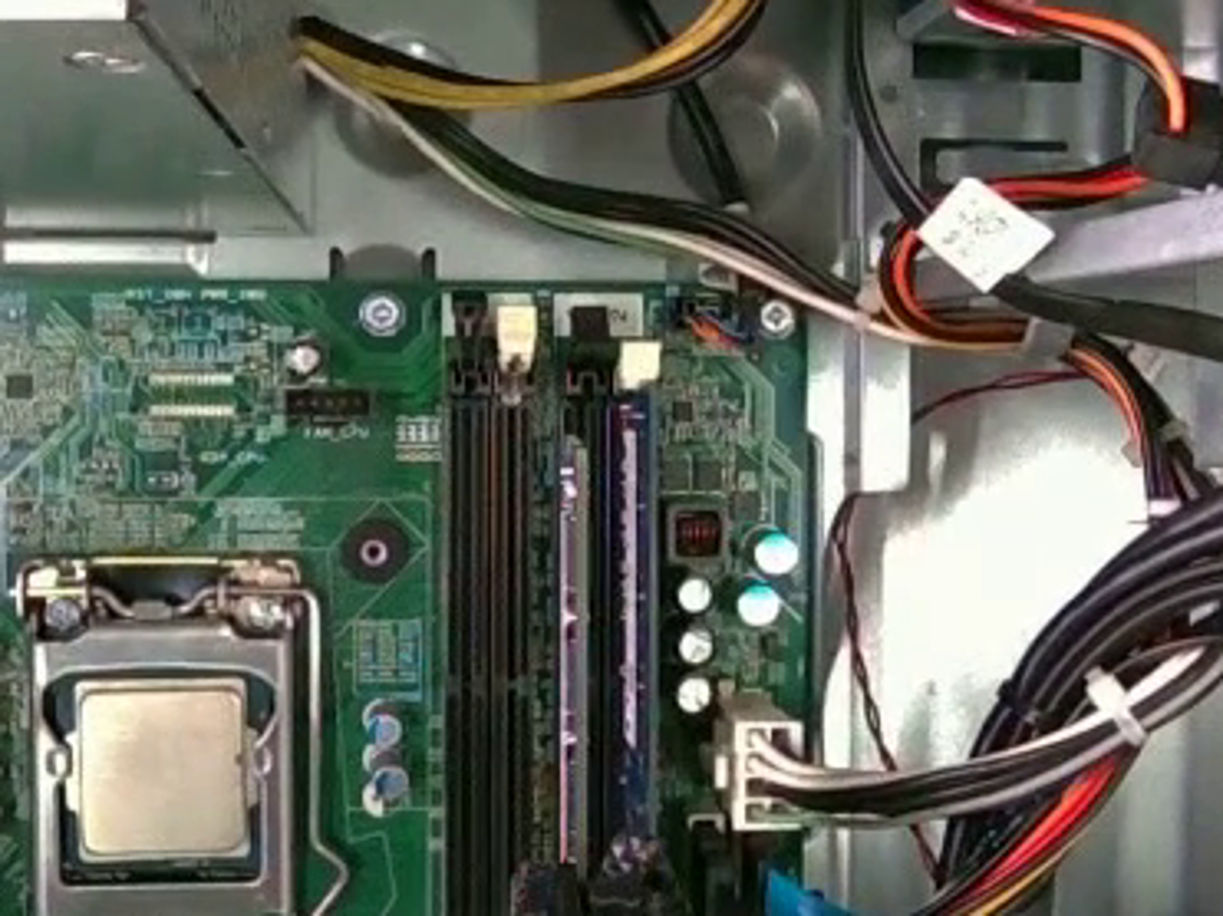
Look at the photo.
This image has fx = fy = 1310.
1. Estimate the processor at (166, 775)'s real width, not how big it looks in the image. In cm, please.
3.1 cm.
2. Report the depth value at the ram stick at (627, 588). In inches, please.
9.0 in.
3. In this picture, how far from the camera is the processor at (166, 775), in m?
0.231 m.
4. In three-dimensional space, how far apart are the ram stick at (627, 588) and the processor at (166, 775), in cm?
8.8 cm.
